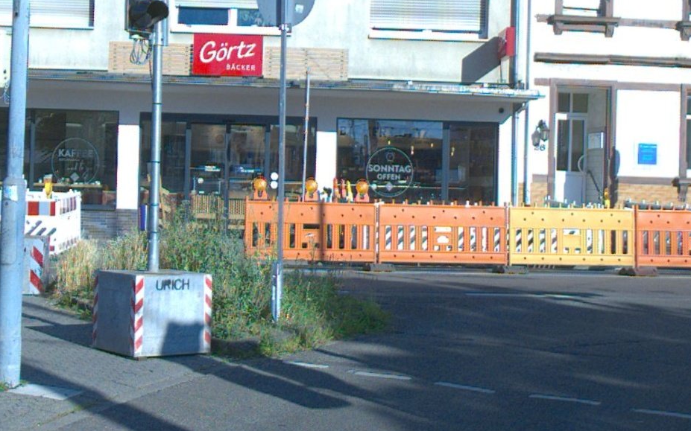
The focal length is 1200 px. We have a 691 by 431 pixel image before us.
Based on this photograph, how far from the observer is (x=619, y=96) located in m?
26.5

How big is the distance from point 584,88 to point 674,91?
6.40 feet

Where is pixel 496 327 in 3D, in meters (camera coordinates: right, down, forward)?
(1.52, 1.07, 12.24)

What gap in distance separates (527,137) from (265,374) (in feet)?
59.0

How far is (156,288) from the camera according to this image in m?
9.34

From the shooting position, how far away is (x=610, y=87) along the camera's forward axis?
26.5m

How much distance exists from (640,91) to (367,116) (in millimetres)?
6058

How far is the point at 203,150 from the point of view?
1187 inches

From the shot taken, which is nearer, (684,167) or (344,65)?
(344,65)

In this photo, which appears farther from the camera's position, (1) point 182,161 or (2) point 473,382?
(1) point 182,161

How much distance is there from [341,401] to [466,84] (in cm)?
1835

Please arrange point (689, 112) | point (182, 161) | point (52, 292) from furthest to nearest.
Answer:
1. point (182, 161)
2. point (689, 112)
3. point (52, 292)

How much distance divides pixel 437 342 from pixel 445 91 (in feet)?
45.8

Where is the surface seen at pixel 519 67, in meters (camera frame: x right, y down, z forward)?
(3.69, -3.02, 25.79)

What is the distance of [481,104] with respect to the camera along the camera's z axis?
1020 inches

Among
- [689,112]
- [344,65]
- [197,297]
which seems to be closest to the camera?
[197,297]

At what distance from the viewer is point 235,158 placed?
1179 inches

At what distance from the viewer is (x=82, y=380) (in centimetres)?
830

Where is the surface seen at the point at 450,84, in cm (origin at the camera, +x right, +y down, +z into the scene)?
(224, -267, 2574)

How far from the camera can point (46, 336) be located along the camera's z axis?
10.3 m

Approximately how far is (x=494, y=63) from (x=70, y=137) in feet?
35.7

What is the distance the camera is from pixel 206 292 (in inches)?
378
